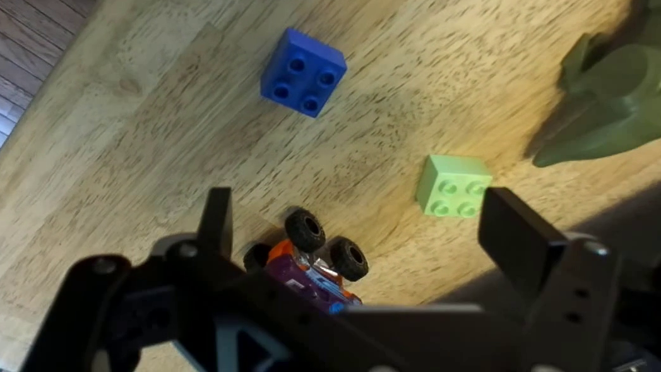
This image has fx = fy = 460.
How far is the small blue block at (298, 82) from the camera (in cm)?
22.4
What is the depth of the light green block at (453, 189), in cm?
27.3
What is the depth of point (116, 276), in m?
0.10
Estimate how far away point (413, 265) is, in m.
0.33
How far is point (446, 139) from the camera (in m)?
0.27
